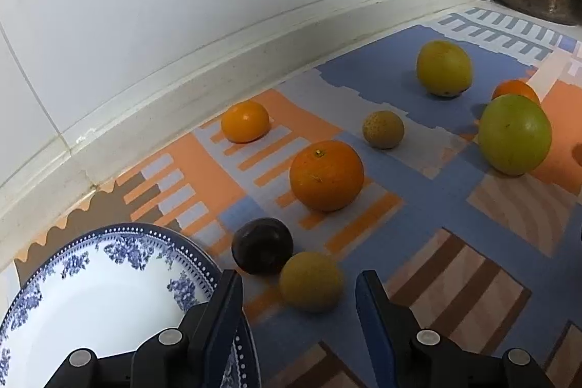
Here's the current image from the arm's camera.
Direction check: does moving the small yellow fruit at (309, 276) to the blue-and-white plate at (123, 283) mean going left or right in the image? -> left
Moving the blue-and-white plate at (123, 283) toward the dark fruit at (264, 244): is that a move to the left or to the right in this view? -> right
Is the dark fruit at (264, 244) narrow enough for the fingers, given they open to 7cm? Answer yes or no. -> yes
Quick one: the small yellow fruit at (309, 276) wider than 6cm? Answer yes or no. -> no
